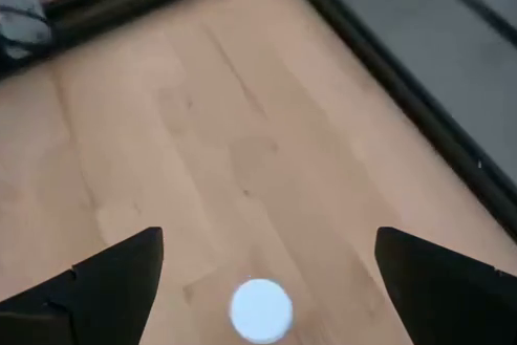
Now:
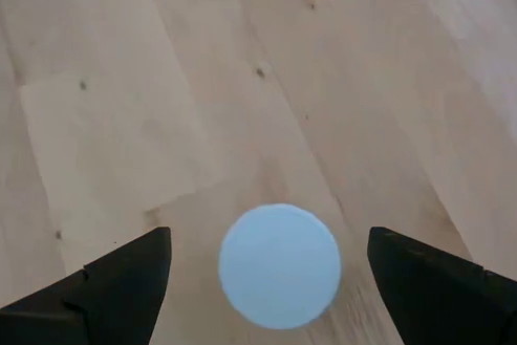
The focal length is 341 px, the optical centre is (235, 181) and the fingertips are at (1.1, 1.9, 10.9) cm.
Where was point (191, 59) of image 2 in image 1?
[203, 186]
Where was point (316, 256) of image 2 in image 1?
[277, 304]
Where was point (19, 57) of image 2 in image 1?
[93, 191]
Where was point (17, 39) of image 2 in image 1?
[91, 179]
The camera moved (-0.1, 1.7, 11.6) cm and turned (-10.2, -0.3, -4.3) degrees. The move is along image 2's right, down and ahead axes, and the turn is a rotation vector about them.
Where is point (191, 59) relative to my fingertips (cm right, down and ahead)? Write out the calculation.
Match in image 1: (203, 186)
Lens distortion: small
Without the rotation = (203, 186) rotated by (10.2, 0.3, 4.3) degrees = (206, 122)
Shift in y = 122 - 59 = 63 px
Pixels from centre = 122 - 181 = -59 px
Depth = (focal length × move down - pixels from centre × move ahead) / shift = (341 × 1.7 - (-59) × 11.6) / 63 = (579.7 - (-684.4)) / 63 = 1264.1 / 63 = 20.1 cm
Right of the camera = (x - centre x) × depth / focal length = (191 - 235) × 20.1 / 341 = -2.6 cm
Down from the camera = (y - centre y) × depth / focal length = (59 - 181) × 20.1 / 341 = -7.2 cm
From the fingertips = (right, down, depth) - fingertips = (-2.6, -7.2, 20.1) - (1.1, 1.9, 10.9) = (-3.7, -9.1, 9.2) cm
Would closing now pinch that exact spot? no
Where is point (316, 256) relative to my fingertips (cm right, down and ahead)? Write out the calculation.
Match in image 1: (277, 304)
Lens distortion: small
Without the rotation = (277, 304) rotated by (10.2, 0.3, 4.3) degrees = (270, 242)
Shift in x = 270 - 316 = -46 px
Pixels from centre = 270 - 235 = 35 px
Depth = (focal length × move right - pixels from centre × move ahead) / shift = (341 × (-0.1) - 35 × 11.6) / (-46) = (-34.1 - 406) / (-46) = -440.1 / (-46) = 9.6 cm
Right of the camera = (x - centre x) × depth / focal length = (316 - 235) × 9.6 / 341 = 2.3 cm
Down from the camera = (y - centre y) × depth / focal length = (256 - 181) × 9.6 / 341 = 2.1 cm
From the fingertips = (right, down, depth) - fingertips = (2.3, 2.1, 9.6) - (1.1, 1.9, 10.9) = (1.2, 0.2, -1.3) cm
Would closing now pinch that exact spot? yes
